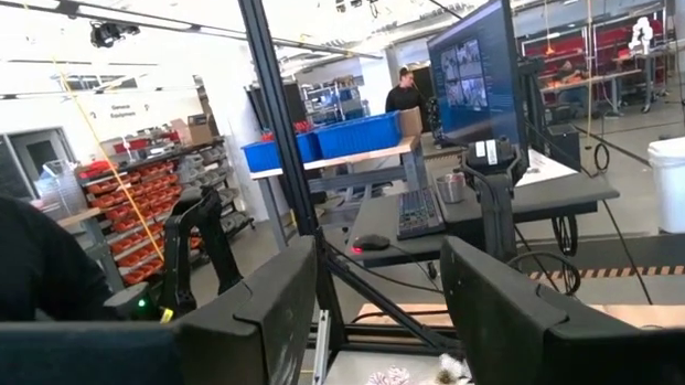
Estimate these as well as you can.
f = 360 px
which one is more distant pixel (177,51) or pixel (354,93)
pixel (354,93)
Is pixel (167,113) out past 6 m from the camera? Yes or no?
no
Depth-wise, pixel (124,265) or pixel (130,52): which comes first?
pixel (124,265)
